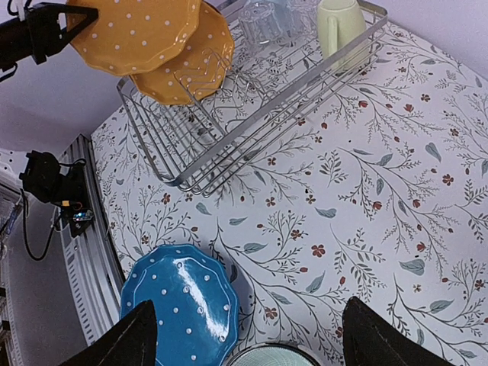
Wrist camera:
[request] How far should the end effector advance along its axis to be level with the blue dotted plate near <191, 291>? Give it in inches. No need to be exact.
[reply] It's 7 in.
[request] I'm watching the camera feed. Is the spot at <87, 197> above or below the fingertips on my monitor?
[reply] The spot at <87, 197> appears above the fingertips in the image.
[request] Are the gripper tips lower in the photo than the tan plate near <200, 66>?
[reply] Yes.
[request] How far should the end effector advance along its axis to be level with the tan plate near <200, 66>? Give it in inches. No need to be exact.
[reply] It's 17 in.
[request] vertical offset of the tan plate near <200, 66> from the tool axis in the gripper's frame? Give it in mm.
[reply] The TCP, moving up or down in the gripper's own frame to center on the tan plate near <200, 66>, needs to go 90 mm up.
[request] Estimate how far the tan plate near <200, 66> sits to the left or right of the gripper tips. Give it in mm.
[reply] 80 mm left to line up with the tan plate near <200, 66>.
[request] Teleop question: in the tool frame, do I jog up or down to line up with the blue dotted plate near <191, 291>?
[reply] In the tool frame, the vertical direction toward the blue dotted plate near <191, 291> is down.
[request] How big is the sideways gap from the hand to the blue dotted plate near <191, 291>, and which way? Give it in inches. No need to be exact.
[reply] 3 in left.
